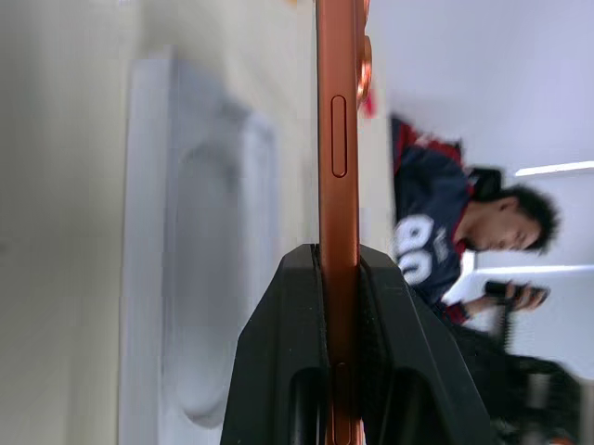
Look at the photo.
What depth does the camera see point (83, 358) at?
Depth: 12.5 centimeters.
Distance from point (83, 358) to point (73, 235)?
I get 4.3 centimeters.
What is the depth value of point (116, 405)?
Close to 13.5 centimeters.
If you measured straight from point (286, 301) to point (116, 405) with a ruler, what would you get?
10.8 centimeters or so.
Assess if point (286, 301) is at a larger distance from the camera than point (303, 137).
Nope
Which of point (302, 142) and point (217, 249) is at the greater distance from the camera?
The more distant is point (302, 142).
In this picture, how far from the camera is point (73, 235)?
Roughly 12.5 centimeters.
Please compute the straight-line distance between point (303, 137) and point (217, 249).
That's roughly 18.3 centimeters.
